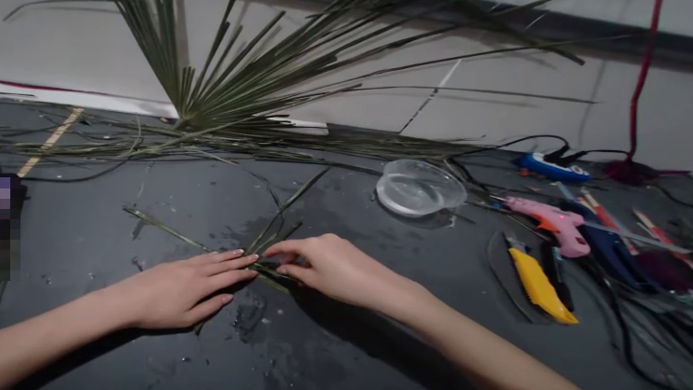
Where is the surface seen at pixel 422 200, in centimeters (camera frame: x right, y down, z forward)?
(10.2, 1.1, 52.1)

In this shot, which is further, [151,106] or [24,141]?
[151,106]

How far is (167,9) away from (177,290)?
0.451 metres

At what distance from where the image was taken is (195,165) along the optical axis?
1.322 feet

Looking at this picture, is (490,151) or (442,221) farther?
(490,151)

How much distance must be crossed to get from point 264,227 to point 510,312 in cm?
32.0

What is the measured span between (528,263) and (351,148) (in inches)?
12.94

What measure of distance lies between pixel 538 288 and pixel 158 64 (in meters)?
0.636

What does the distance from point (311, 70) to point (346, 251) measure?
36.3 cm

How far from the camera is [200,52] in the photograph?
0.436 m

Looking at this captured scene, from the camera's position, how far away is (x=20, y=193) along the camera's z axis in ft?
0.806

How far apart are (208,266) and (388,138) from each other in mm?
478

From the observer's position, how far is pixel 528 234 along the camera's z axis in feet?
1.930

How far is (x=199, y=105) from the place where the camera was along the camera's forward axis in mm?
426

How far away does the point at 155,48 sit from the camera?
0.352m

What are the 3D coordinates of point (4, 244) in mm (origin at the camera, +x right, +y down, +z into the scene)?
(-367, 73, 215)

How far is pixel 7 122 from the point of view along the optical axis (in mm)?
313

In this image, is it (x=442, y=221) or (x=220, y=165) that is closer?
(x=220, y=165)

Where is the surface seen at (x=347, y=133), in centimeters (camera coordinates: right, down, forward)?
(-0.4, -15.8, 62.3)

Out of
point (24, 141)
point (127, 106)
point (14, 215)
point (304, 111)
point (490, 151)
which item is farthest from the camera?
point (490, 151)

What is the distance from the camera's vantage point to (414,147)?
2.157 ft

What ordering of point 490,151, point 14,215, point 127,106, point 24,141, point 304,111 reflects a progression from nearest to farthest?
1. point 14,215
2. point 24,141
3. point 127,106
4. point 304,111
5. point 490,151

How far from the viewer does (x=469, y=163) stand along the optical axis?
2.289 feet
